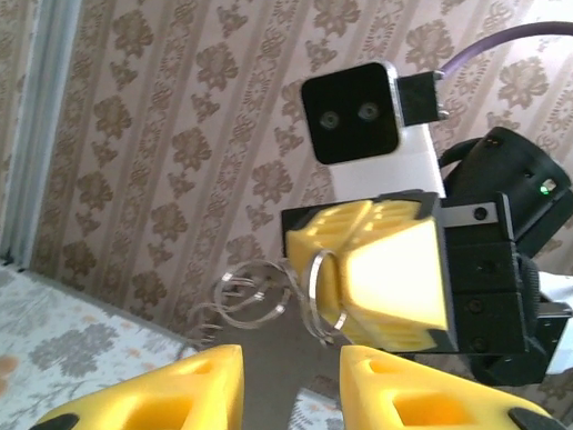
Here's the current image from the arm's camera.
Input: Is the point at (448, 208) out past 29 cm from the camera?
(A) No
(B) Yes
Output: (A)
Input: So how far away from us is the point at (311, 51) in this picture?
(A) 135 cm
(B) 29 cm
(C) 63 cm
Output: (C)
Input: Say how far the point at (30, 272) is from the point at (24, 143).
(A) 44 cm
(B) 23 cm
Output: (B)
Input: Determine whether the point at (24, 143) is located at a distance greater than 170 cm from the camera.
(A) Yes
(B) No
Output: (B)
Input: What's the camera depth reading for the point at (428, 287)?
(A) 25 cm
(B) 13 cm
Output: (B)
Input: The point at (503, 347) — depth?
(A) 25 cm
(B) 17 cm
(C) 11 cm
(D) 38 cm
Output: (B)
